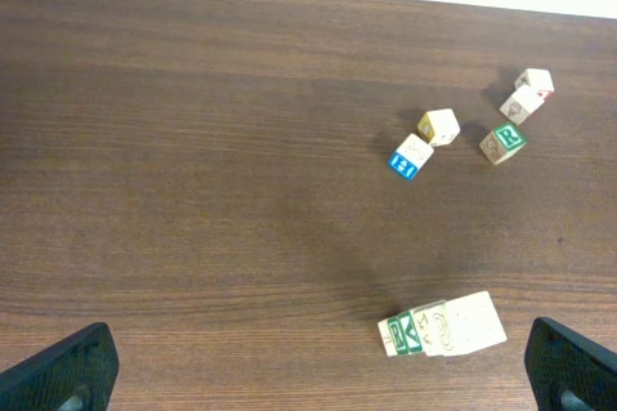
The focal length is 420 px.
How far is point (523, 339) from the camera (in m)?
0.40
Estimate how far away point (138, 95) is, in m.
0.45
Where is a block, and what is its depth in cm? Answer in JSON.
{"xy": [439, 129], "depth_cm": 45.2}
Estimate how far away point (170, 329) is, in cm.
36.2
